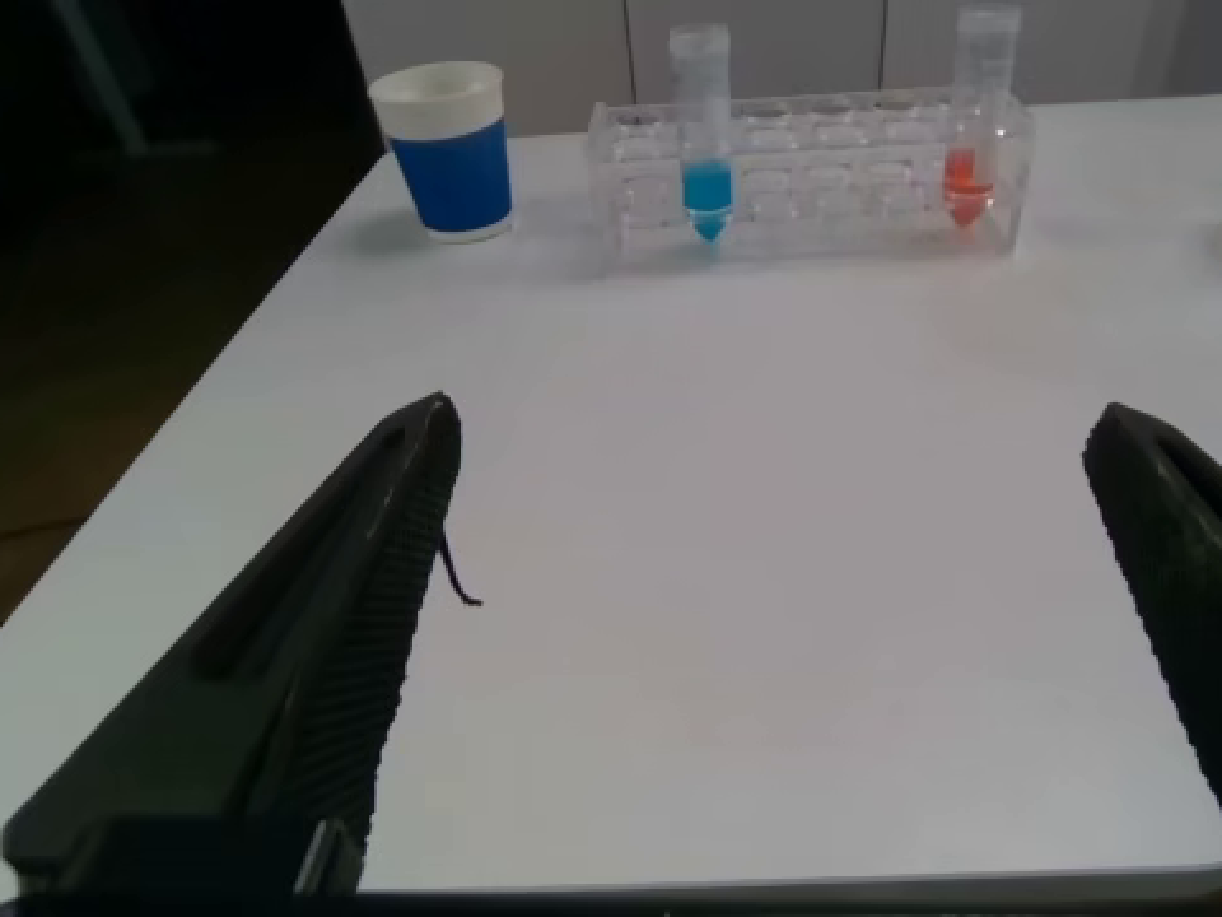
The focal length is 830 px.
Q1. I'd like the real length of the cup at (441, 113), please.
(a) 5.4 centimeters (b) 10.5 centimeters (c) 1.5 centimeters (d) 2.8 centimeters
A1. b

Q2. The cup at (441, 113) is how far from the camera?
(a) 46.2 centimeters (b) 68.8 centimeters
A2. a

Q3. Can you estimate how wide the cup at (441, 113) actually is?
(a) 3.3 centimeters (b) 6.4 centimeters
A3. b

